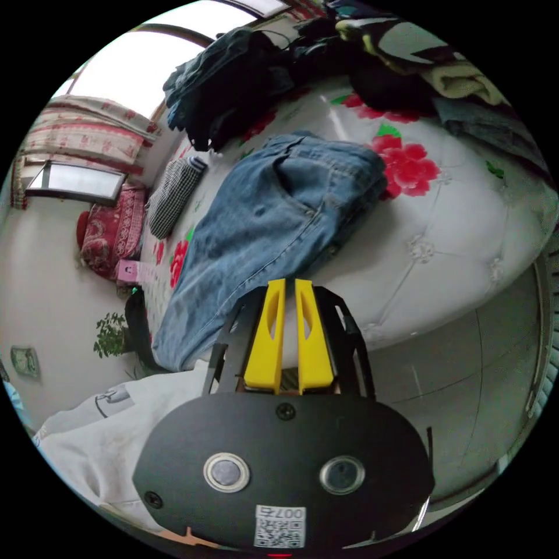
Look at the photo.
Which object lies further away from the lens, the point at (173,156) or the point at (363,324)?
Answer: the point at (173,156)
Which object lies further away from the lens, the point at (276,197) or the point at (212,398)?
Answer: the point at (276,197)
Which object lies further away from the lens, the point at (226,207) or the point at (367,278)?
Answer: the point at (226,207)
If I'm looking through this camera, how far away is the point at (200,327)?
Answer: 0.398 m
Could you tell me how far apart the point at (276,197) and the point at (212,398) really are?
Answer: 0.252 m
